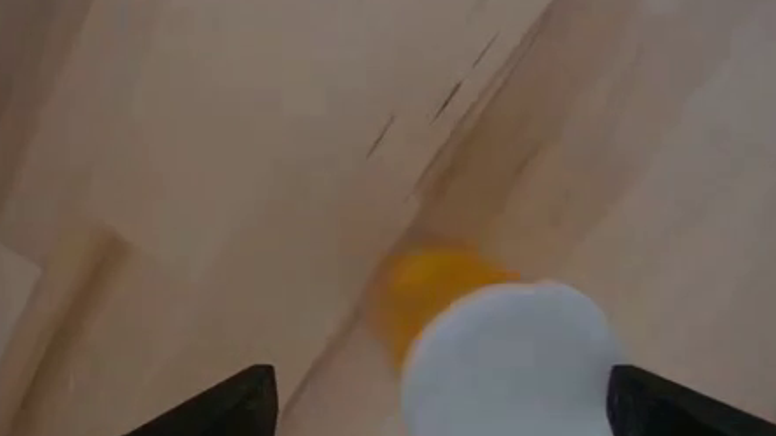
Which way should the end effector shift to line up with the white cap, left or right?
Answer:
right
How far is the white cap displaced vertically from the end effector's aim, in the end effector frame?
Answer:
0.3 inches up
